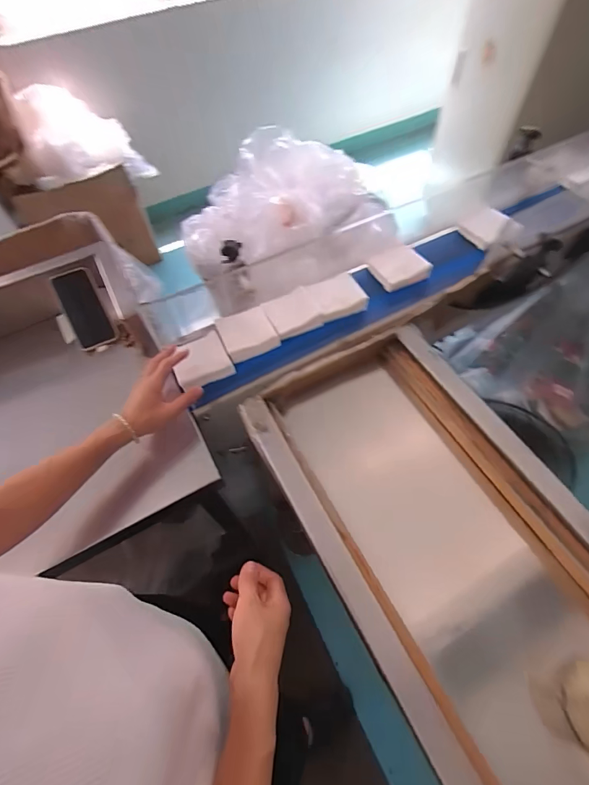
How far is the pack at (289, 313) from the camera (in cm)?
73.8
